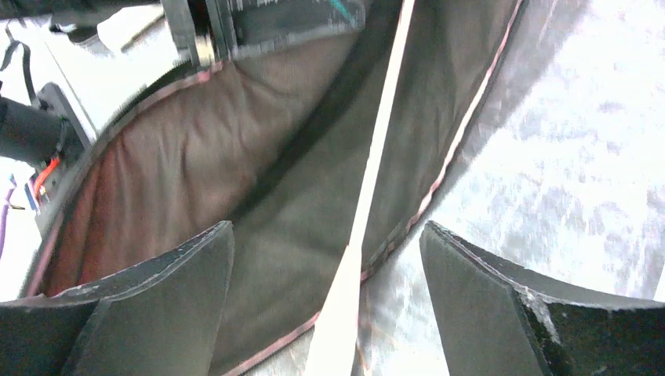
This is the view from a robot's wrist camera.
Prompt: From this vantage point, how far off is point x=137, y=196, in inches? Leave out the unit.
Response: 8.3

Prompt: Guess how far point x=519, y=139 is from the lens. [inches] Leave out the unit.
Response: 8.5

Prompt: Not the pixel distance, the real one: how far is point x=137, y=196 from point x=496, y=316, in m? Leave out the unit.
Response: 0.207

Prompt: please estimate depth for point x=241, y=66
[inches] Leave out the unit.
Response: 8.5

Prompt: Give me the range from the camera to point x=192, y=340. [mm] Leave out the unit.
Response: 103

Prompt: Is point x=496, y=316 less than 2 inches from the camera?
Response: No

